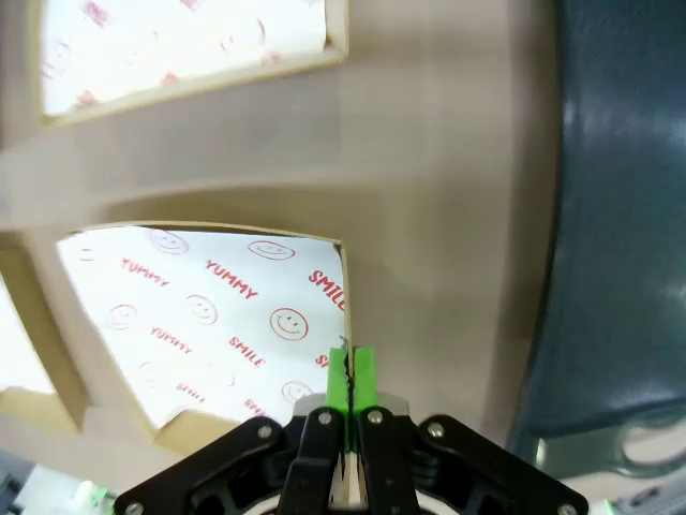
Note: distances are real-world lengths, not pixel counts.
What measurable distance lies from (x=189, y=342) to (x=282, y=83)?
13.4cm

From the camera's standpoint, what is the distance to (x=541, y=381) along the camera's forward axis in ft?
0.605

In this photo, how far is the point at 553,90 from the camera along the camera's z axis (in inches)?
4.99

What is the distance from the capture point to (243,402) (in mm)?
205

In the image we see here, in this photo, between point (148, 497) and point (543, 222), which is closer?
point (148, 497)

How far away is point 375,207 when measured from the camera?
15.5cm

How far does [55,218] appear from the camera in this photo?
16.8 cm

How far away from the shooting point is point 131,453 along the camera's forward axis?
256 mm

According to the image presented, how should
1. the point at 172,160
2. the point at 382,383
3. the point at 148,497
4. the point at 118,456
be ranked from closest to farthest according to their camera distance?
the point at 148,497 → the point at 172,160 → the point at 382,383 → the point at 118,456

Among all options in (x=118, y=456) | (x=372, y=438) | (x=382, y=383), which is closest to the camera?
(x=372, y=438)

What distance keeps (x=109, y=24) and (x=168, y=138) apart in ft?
0.204

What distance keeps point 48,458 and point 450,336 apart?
43.3 centimetres

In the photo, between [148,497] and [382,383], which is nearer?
[148,497]

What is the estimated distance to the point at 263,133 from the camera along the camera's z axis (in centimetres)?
14.5

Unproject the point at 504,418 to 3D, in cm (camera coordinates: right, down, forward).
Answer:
(9.1, 8.9, 20.2)

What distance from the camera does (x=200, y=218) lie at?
164mm

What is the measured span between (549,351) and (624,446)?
0.392 feet

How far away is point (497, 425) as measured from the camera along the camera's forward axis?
0.670 ft

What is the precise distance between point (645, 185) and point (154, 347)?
260mm

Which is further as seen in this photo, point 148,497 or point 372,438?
point 372,438

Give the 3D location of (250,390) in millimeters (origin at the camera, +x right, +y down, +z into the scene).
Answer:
(-52, 66, 196)

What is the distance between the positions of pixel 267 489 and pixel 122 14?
18.4 centimetres

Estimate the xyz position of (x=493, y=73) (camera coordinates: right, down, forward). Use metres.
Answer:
(0.055, -0.073, 0.127)
